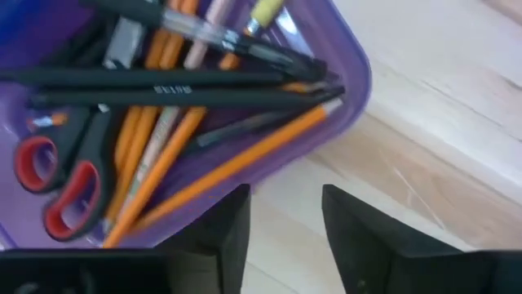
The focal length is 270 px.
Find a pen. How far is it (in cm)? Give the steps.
Pixel: (318, 114)
Opposite edges: (111, 232), (337, 98)
Apparent span = sqrt((337 - 111)^2 + (232 - 98)^2) = 263 px
Real span ≈ 14.8 cm
Depth = focal length * real span / apparent span = 270 * 14.8 / 263 = 15.2 cm
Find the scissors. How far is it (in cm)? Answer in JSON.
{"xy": [80, 141], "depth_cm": 14.2}
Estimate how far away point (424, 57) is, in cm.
14.5
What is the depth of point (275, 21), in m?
0.151
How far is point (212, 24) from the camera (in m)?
0.126
